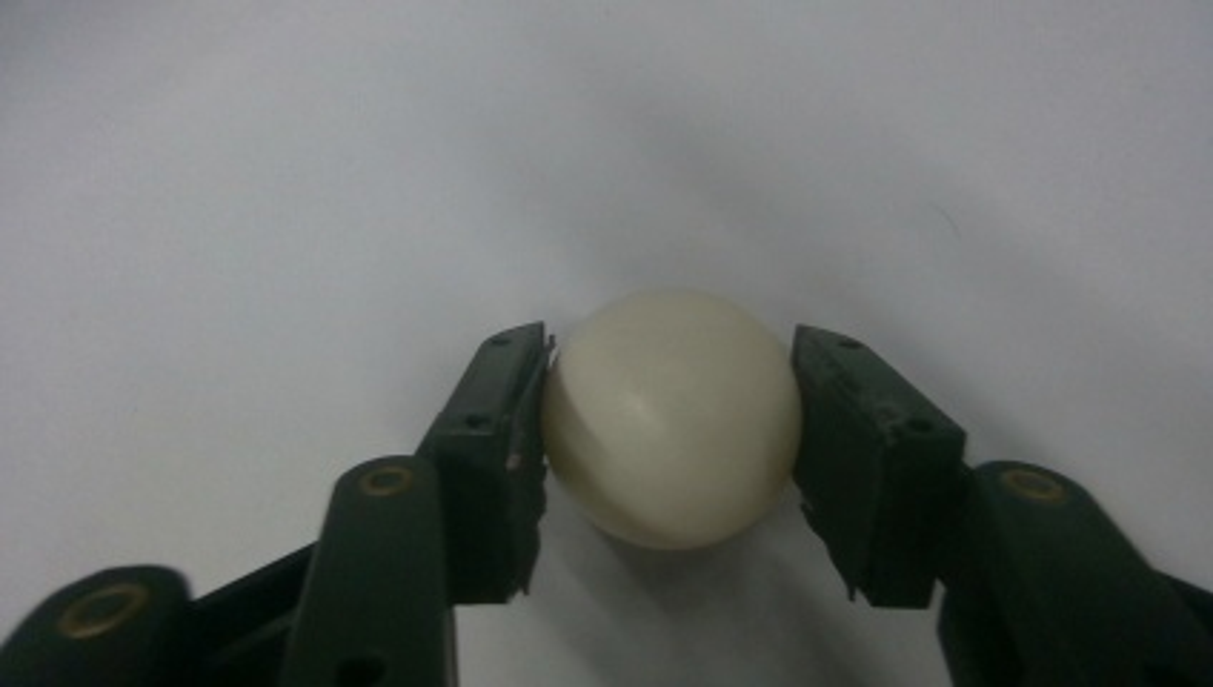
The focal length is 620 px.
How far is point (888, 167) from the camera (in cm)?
13.2
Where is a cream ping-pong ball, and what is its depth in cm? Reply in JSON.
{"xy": [670, 399], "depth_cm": 7.8}
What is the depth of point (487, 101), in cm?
14.2
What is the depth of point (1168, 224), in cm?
12.5
